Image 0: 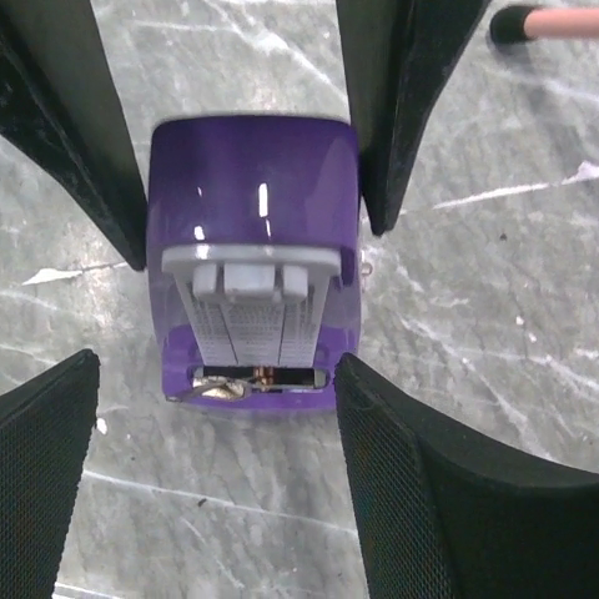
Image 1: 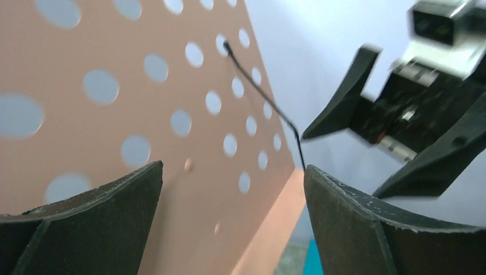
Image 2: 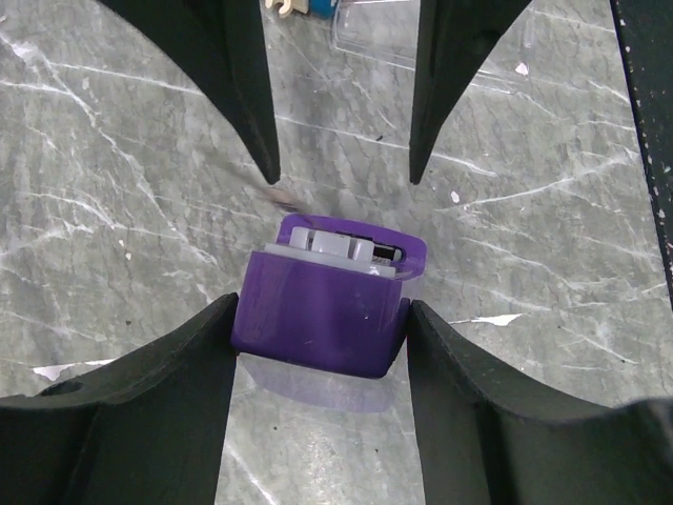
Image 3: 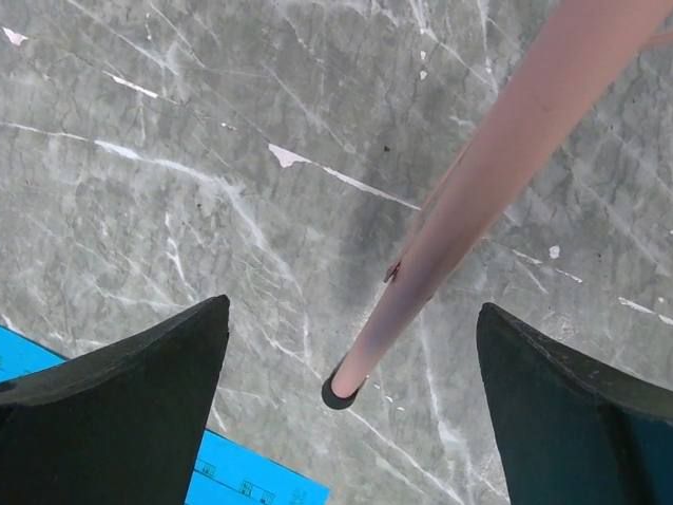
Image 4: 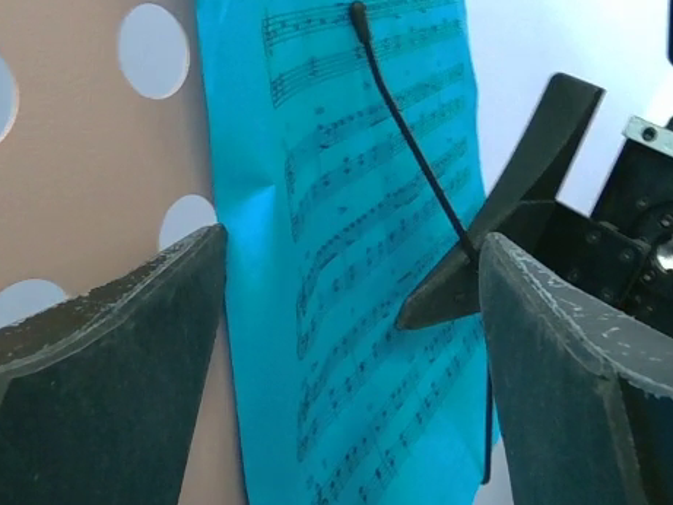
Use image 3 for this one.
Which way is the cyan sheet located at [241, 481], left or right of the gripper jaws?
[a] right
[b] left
b
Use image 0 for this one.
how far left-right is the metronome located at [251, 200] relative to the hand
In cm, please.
Right: 0.9 centimeters.
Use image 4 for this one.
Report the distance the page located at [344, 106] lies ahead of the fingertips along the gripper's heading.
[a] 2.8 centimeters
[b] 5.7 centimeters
b
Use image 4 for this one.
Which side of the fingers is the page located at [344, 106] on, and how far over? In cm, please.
Left: 0.5 centimeters.
